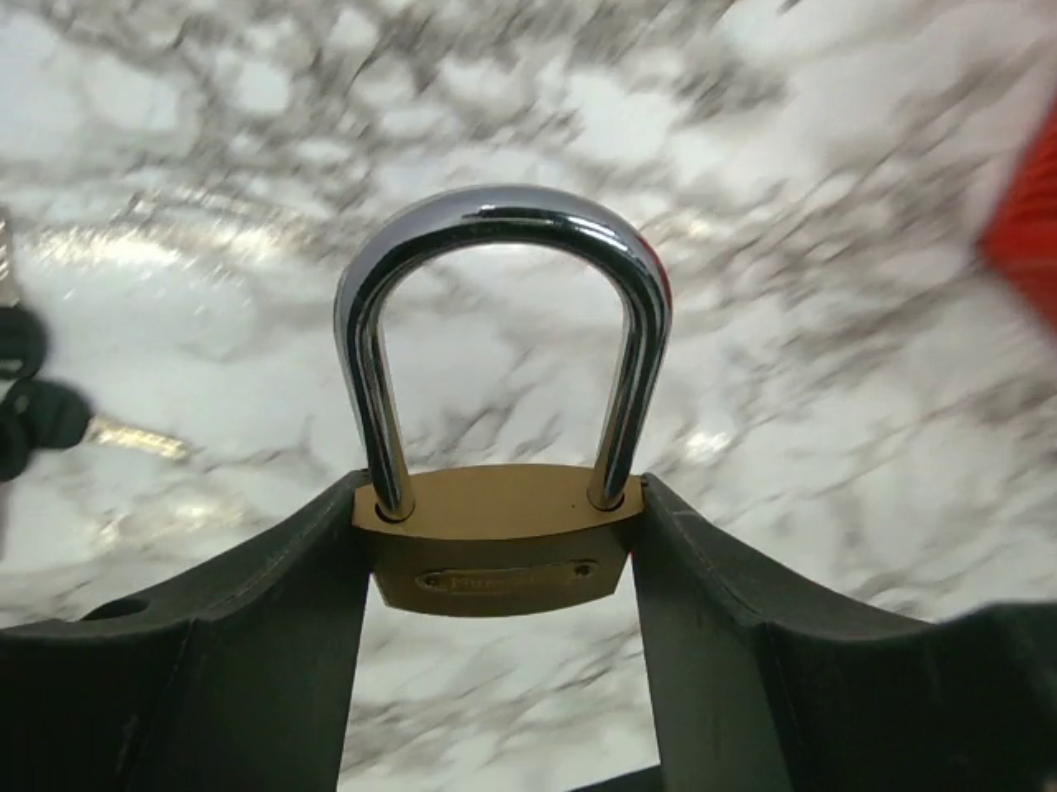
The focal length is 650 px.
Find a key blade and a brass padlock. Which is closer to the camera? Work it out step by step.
Key blade: pixel (104, 429), depth: about 25.3 cm
Brass padlock: pixel (486, 540), depth: about 12.3 cm
Comparison: 12.3 < 25.3
Answer: brass padlock
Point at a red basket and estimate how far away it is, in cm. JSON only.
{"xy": [1018, 243], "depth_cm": 36.9}
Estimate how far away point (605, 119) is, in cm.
30.2
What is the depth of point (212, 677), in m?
0.068
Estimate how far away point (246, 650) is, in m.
0.077
